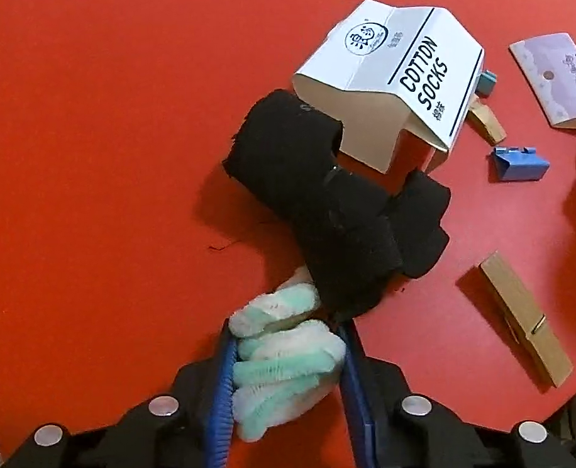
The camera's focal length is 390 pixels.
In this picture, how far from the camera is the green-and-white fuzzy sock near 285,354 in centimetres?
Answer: 10.2 centimetres
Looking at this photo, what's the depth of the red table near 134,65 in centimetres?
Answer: 17.6 centimetres
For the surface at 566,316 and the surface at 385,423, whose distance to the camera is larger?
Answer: the surface at 566,316
